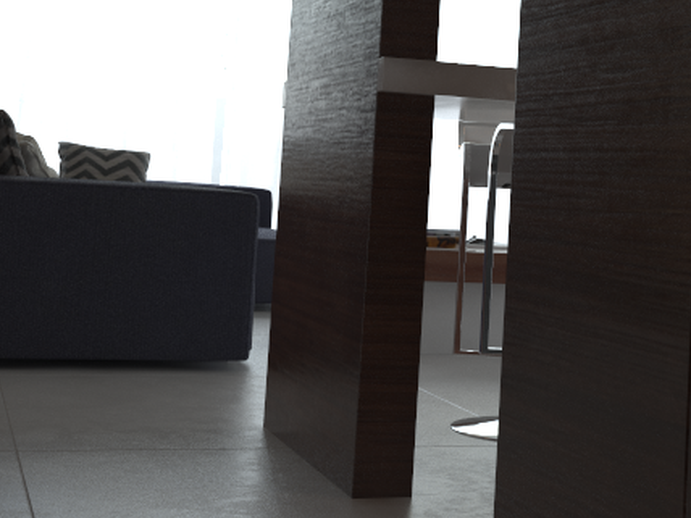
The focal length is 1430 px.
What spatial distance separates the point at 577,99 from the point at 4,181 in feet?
8.27

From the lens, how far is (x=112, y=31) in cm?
726

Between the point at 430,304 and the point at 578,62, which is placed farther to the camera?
the point at 430,304

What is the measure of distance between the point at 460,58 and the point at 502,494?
5989 millimetres

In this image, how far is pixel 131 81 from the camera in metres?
7.24

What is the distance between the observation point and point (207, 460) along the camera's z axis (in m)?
2.82

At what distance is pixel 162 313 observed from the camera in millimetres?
4033

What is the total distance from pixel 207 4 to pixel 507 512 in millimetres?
5832

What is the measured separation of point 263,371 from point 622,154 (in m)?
2.67

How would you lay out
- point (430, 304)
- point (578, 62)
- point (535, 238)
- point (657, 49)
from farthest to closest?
point (430, 304), point (535, 238), point (578, 62), point (657, 49)

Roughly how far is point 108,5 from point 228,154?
0.98 m

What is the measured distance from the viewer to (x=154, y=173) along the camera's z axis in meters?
7.34

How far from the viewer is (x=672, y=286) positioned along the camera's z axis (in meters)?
1.44

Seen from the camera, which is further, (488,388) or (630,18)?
(488,388)

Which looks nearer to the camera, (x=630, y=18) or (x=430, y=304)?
(x=630, y=18)

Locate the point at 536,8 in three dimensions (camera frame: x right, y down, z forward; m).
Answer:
(0.25, -0.32, 1.81)

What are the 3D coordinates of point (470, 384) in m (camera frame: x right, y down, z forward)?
(0.35, 0.35, 4.05)

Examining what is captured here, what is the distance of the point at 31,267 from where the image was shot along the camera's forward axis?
393 centimetres

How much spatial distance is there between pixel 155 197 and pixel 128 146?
11.0 feet

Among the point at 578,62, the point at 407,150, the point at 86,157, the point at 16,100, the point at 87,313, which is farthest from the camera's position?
the point at 16,100

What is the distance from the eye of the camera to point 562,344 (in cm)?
170

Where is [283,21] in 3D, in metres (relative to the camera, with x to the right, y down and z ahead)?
(-0.33, -1.24, 7.44)

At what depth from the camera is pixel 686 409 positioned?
1406 mm
